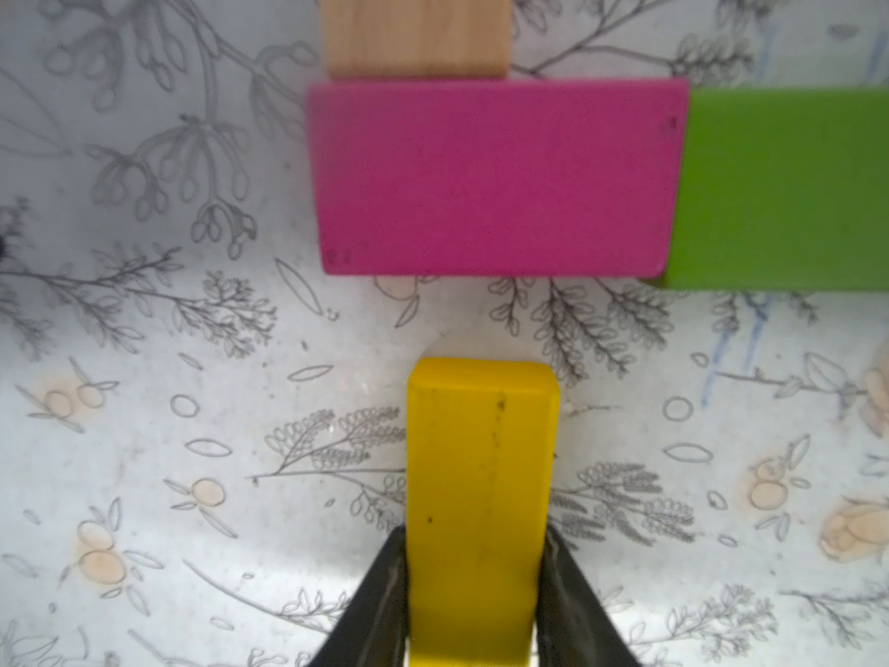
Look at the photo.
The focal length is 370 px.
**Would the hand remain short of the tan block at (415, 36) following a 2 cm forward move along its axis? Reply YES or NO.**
NO.

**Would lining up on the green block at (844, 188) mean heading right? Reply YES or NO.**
YES.

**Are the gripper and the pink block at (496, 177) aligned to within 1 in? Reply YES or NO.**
NO.

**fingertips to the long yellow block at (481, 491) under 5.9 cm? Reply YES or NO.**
YES.

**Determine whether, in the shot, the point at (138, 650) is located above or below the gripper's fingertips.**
Below.

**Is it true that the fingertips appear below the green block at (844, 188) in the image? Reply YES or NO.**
YES.

